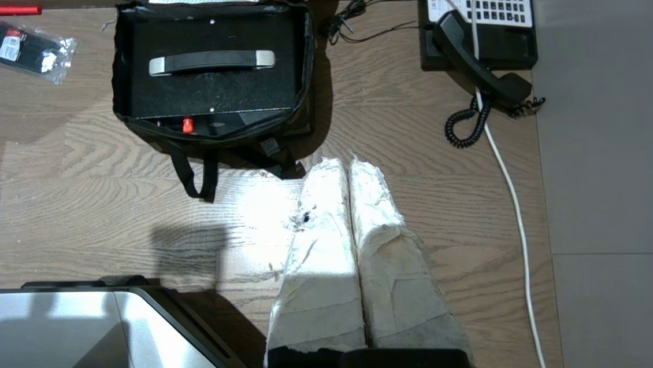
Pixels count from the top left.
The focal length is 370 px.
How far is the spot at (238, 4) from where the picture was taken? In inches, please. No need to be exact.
24 inches
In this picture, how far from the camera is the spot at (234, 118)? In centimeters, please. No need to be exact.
58 centimeters
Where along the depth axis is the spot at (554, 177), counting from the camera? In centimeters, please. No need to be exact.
67 centimeters
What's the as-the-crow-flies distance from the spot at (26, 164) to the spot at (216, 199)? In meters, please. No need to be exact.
0.39 meters
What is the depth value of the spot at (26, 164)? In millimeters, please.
709 millimeters
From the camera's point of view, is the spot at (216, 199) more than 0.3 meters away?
yes
